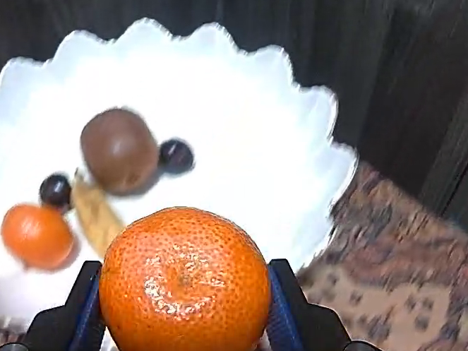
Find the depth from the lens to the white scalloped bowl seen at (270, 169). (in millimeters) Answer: 316 mm.
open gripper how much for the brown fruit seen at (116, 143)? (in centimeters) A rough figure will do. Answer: 5 cm.
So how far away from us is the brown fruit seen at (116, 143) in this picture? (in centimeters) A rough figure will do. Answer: 30 cm.
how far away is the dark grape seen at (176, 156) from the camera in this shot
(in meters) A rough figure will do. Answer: 0.32 m.
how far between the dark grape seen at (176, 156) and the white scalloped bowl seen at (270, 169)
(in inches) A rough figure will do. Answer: 3 in.
